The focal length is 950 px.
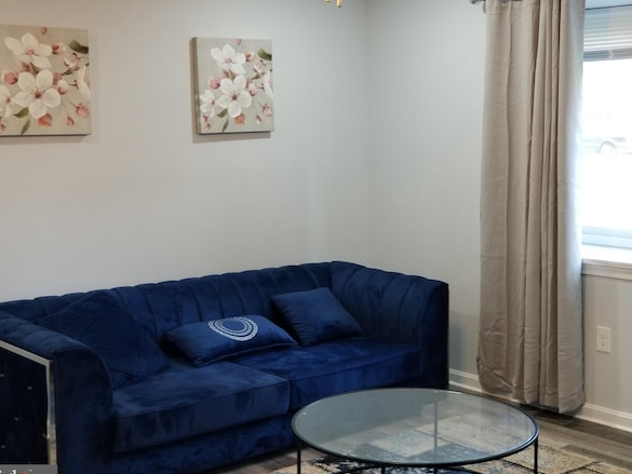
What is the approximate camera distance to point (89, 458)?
3.50 m

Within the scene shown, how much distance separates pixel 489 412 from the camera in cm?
354

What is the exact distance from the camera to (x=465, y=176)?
500 centimetres

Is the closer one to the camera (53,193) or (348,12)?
(53,193)

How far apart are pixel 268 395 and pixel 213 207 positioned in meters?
1.28

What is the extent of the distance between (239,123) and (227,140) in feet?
0.35

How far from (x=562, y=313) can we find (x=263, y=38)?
2.07 meters

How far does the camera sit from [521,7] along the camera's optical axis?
450 centimetres

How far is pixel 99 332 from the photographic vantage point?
3944mm

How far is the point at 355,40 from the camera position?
17.7 feet

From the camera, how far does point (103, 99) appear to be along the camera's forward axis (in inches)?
175

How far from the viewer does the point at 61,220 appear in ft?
14.2

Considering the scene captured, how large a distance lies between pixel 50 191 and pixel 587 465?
2.61 m

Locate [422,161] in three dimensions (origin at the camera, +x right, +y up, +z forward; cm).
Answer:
(58, 41, 520)

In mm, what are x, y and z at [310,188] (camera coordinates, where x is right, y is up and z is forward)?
(-30, 268, 5261)

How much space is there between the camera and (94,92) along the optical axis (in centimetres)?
439

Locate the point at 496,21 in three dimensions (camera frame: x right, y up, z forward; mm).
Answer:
(867, 1038, 4572)

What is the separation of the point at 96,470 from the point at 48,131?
156cm

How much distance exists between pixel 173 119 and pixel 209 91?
23 cm

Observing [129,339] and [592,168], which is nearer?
[129,339]

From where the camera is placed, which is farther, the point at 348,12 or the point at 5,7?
the point at 348,12
